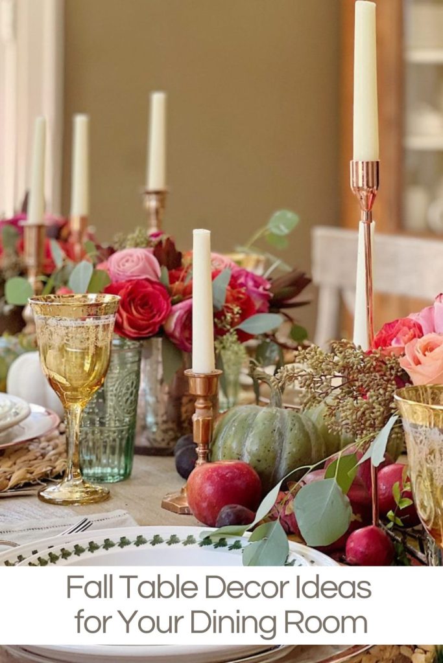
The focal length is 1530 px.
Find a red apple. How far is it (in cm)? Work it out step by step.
Position in the image: (222, 489)
Opposite edges: (188, 498), (259, 477)
Size in the image = √((259 - 188)² + (498 - 477)²) = 74 px
True size ≈ 6.4 cm
Depth = focal length · true size / size in the image = 1530 · 6.4 / 74 = 132.3 cm
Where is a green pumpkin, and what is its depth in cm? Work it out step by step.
Position in the image: (270, 441)
Opposite edges: (213, 436), (339, 447)
Size in the image = √((339 - 213)² + (447 - 436)²) = 126 px
True size ≈ 11.5 cm
Depth = focal length · true size / size in the image = 1530 · 11.5 / 126 = 139.6 cm
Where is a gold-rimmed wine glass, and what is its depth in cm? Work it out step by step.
Position in the image: (75, 374)
Opposite edges: (73, 503), (75, 294)
Size in the image = √((75 - 73)² + (503 - 294)²) = 209 px
True size ≈ 19.0 cm
Depth = focal length · true size / size in the image = 1530 · 19.0 / 209 = 139.1 cm
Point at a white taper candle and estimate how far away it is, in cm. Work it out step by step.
Position in the image: (202, 305)
Opposite edges: (201, 229), (203, 373)
Size in the image = √((203 - 201)² + (373 - 229)²) = 144 px
True size ≈ 12.8 cm
Depth = focal length · true size / size in the image = 1530 · 12.8 / 144 = 136.0 cm
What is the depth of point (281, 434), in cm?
138.2
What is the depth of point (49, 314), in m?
1.37
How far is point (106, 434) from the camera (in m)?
1.51
